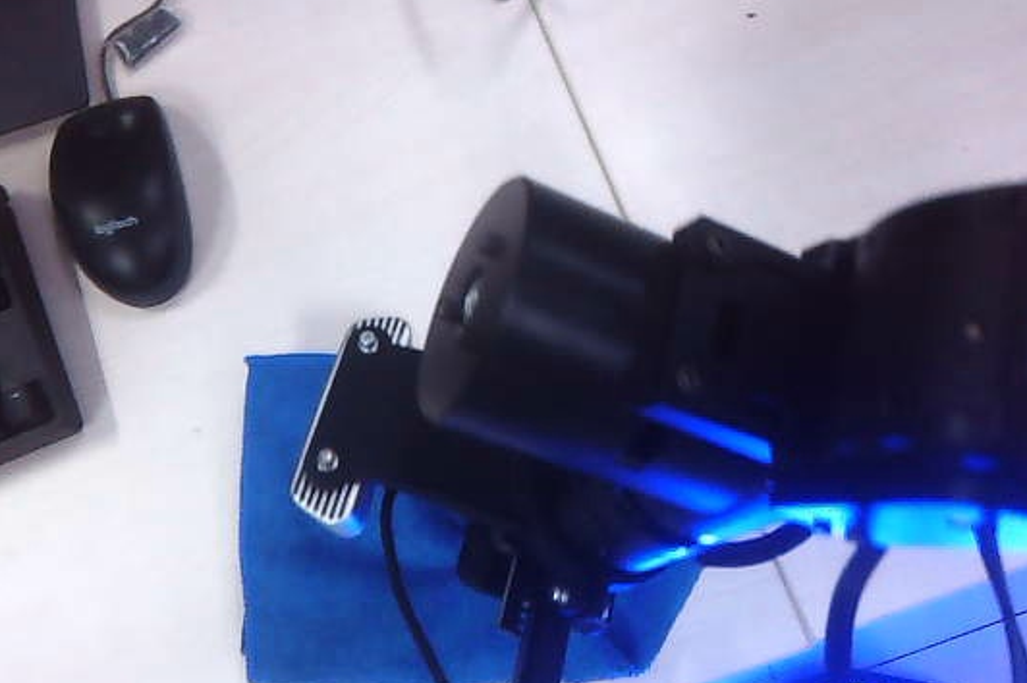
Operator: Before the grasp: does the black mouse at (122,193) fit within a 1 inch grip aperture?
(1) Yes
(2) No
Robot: 2
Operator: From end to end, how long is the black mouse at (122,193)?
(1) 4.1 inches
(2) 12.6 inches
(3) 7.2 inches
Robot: 1
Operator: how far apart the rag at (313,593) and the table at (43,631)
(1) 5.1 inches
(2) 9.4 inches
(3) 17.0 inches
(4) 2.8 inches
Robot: 1
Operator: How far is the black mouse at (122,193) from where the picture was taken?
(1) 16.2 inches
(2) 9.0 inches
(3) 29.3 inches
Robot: 1
